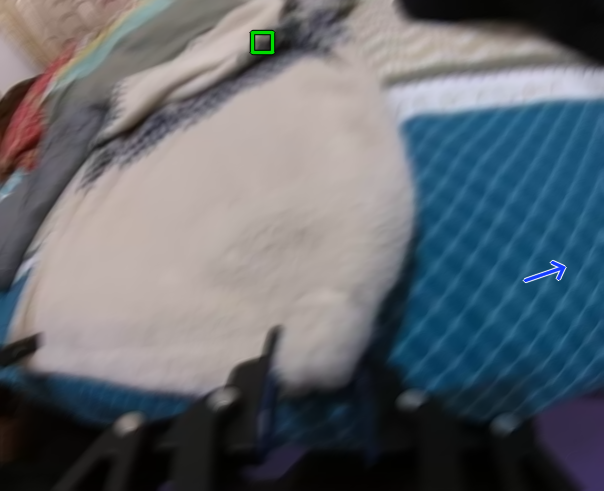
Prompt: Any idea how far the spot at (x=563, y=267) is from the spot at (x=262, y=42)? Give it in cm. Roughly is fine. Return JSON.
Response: {"result_cm": 34}

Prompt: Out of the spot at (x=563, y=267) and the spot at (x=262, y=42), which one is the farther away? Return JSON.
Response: {"result": "spot at (x=262, y=42)"}

